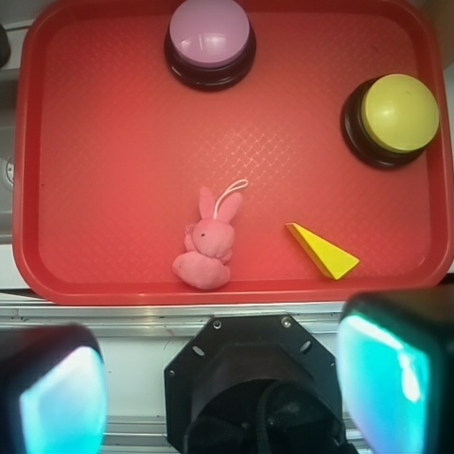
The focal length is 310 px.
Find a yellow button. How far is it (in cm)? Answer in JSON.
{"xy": [400, 109], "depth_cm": 26.5}
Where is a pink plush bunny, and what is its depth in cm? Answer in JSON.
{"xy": [200, 267], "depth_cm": 25.6}
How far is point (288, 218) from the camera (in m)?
0.291
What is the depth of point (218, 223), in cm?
25.4
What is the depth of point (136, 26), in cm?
29.5
